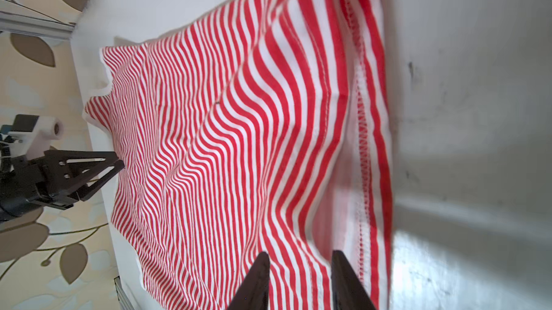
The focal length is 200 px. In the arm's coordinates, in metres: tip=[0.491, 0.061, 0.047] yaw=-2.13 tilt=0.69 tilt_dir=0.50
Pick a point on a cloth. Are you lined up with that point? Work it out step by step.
Cloth: at (236, 127)
Spot straight below the gripper: (327, 231)
Offset right in the image ≈ -0.078 m
Offset up in the image ≈ 0.055 m
Image right, in the arm's axes = (cos(yaw), sin(yaw)) = (cos(-2.13), sin(-2.13)) = (-0.531, -0.848)
Image up, in the arm's axes = (-sin(yaw), cos(yaw)) = (0.848, -0.531)
Move = offset right · image right + offset up · image up = -0.078 · (-0.531, -0.848) + 0.055 · (0.848, -0.531) = (0.088, 0.037) m
New position = tip + move = (0.491, 0.061) + (0.088, 0.037) = (0.579, 0.098) m
Distance to move = √(0.088² + 0.037²) = 0.095 m
Lined up (within 0.02 m)? 0.095 ≥ 0.02, so no
